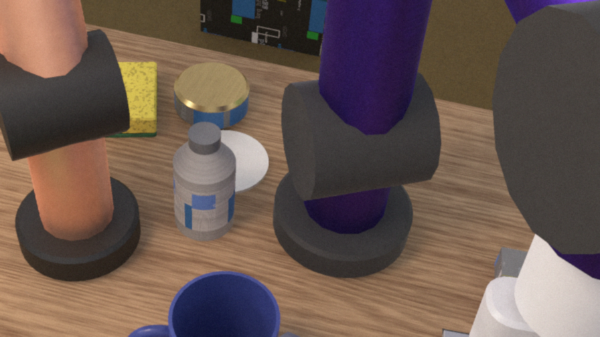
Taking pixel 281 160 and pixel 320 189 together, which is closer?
pixel 320 189

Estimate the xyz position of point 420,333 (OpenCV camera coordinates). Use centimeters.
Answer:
(11.2, 15.3, 74.1)

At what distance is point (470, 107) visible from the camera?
3.172ft

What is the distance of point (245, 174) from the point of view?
85.4 cm

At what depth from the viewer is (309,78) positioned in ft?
3.21

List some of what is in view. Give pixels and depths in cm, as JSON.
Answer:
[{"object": "can", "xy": [211, 95], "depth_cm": 89.0}, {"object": "bottle", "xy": [204, 184], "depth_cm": 73.3}]

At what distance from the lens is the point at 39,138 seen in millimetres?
618

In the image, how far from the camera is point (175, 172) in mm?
744

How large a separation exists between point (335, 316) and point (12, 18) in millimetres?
382

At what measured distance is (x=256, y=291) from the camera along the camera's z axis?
2.140 ft

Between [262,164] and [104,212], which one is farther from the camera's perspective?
[262,164]

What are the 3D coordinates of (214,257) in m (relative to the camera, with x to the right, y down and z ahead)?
(-0.083, 0.087, 0.780)

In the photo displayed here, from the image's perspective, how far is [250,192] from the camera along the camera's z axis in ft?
2.77

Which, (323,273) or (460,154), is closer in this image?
(323,273)

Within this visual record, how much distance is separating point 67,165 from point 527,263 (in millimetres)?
400

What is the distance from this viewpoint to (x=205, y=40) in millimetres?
2013

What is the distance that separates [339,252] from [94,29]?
466 millimetres

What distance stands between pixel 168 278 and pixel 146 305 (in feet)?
0.12
